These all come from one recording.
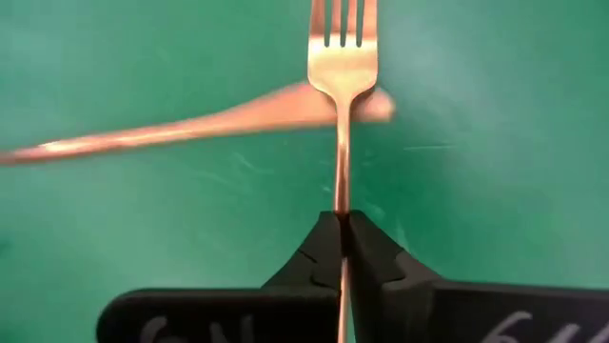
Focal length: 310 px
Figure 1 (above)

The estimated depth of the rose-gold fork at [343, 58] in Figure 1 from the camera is 12.1 cm.
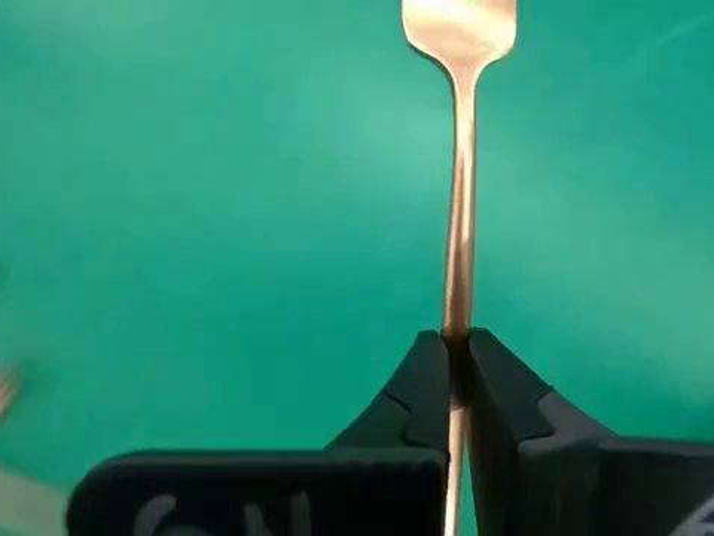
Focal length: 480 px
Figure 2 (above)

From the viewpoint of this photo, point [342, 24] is 30.4 cm away.
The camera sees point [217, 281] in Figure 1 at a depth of 15.2 cm.
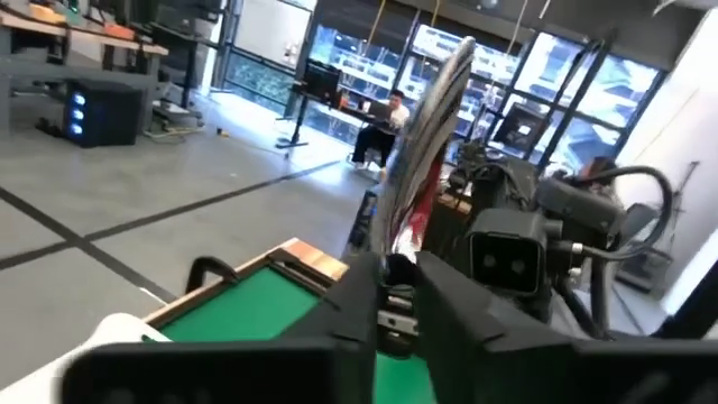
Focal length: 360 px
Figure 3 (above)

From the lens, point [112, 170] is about 278.7 cm away.
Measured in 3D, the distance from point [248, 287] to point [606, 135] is 493.6 cm.
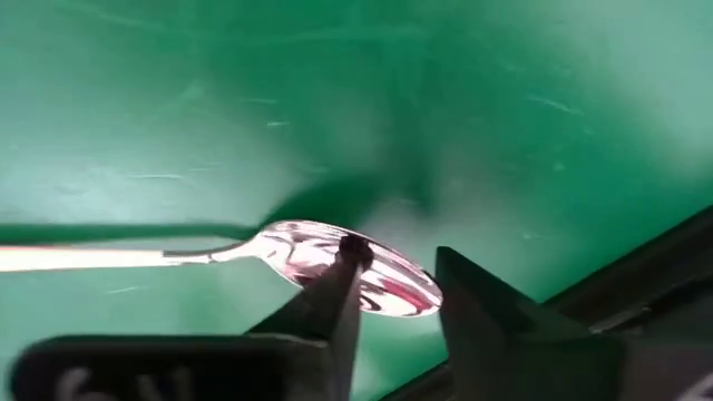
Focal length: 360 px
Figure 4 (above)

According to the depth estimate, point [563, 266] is 12.8 cm from the camera.
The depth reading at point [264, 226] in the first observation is 14.2 cm.
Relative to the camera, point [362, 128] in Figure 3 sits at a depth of 479.6 cm.
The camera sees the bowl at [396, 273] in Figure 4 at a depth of 10.5 cm.
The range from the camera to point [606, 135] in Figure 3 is 436.9 cm.
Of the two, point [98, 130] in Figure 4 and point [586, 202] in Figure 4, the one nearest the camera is point [98, 130] in Figure 4.
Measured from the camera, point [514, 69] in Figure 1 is 10.8 cm away.
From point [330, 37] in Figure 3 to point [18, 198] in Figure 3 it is 396.6 cm.
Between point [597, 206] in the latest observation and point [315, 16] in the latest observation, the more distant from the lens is point [597, 206] in the latest observation.
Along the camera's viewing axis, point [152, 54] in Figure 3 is 334.8 cm out.
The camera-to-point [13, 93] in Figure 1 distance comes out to 17.4 cm.
